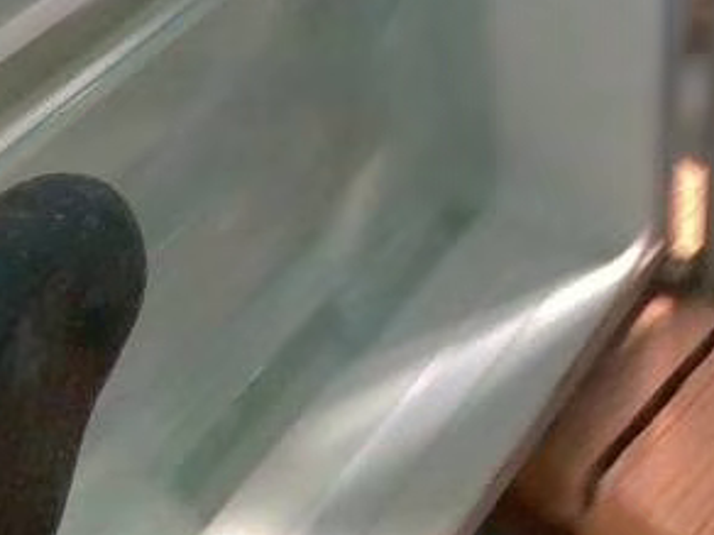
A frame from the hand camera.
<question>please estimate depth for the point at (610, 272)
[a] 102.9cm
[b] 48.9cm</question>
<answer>[b] 48.9cm</answer>
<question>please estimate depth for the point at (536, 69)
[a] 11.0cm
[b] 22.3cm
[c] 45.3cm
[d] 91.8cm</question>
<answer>[c] 45.3cm</answer>
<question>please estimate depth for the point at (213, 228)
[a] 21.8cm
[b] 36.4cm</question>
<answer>[b] 36.4cm</answer>
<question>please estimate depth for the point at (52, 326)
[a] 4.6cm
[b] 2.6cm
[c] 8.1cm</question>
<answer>[c] 8.1cm</answer>
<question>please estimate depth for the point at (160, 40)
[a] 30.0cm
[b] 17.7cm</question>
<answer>[a] 30.0cm</answer>
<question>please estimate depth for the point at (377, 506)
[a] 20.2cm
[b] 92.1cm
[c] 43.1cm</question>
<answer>[c] 43.1cm</answer>
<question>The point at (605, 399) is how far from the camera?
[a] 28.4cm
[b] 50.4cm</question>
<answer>[b] 50.4cm</answer>
